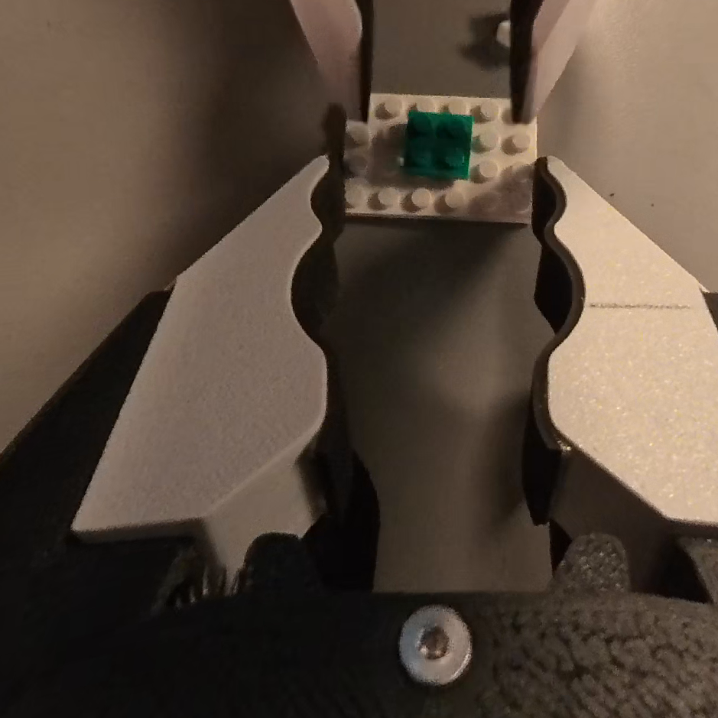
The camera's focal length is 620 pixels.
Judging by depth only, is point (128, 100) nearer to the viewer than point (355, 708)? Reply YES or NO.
NO.
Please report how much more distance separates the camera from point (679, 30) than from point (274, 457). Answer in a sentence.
The difference in camera distance, point (679, 30) minus point (274, 457), is 2.7 inches.
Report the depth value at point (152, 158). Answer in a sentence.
The estimated depth of point (152, 158) from the camera is 6.1 inches.
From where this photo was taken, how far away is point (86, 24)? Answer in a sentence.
Seen from the camera, point (86, 24) lies at a depth of 6.3 inches.
